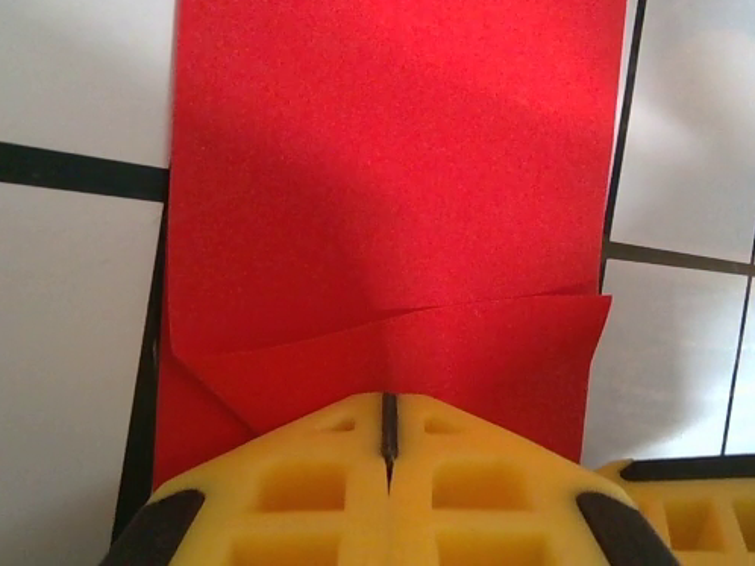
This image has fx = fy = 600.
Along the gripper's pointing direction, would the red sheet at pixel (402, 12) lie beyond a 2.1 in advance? Nope.
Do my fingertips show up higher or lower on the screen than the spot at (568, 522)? Higher.
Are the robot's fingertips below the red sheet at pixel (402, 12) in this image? Yep.
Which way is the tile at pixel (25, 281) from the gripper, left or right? Left.
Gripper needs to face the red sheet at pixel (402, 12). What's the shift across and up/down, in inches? 0.1 in to the right, 2.3 in up.
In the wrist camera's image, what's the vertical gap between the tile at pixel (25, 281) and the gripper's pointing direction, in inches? 1.5 in up.
